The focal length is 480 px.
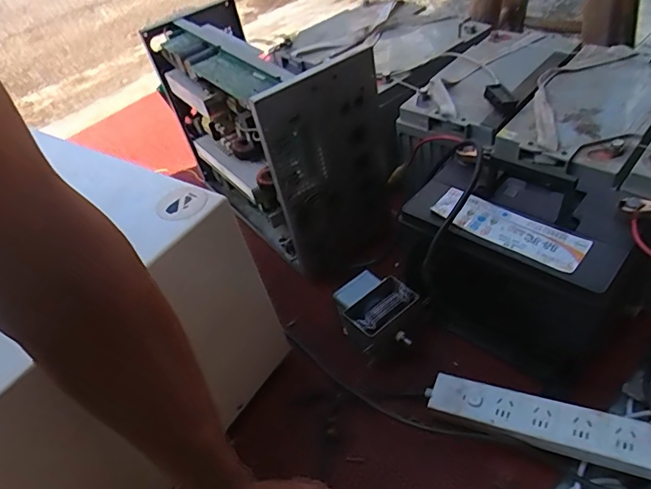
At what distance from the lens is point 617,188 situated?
1.854 feet

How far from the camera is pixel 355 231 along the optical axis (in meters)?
0.812

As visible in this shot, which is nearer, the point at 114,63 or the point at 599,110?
the point at 599,110

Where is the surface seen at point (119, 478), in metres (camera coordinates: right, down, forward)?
(-0.224, 0.256, 0.529)

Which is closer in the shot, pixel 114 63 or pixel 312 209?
pixel 312 209

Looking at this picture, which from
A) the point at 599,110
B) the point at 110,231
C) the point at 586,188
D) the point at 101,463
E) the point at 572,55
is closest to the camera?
the point at 110,231

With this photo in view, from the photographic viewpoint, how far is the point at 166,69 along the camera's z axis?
2.837 feet

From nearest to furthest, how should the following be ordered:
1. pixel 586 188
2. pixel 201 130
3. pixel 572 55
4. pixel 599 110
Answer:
pixel 586 188 < pixel 599 110 < pixel 572 55 < pixel 201 130

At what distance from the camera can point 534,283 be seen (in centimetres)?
50.7

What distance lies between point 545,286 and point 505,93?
322 mm

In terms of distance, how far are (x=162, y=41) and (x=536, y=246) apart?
2.262ft

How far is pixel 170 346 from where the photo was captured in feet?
1.067

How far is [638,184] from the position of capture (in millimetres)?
554

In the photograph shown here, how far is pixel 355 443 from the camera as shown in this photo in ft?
1.933

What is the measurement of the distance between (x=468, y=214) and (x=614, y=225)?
0.157 meters

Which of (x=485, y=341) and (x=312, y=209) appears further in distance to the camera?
(x=312, y=209)

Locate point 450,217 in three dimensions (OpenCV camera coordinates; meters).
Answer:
(0.152, -0.033, 0.574)

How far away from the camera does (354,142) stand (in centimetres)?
70.0

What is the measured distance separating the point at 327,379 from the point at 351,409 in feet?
0.193

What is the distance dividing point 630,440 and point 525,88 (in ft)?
1.616

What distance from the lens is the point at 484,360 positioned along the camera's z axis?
25.25 inches

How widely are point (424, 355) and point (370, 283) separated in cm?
12.7

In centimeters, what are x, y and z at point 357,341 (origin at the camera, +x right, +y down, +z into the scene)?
(4.8, 14.3, 70.1)
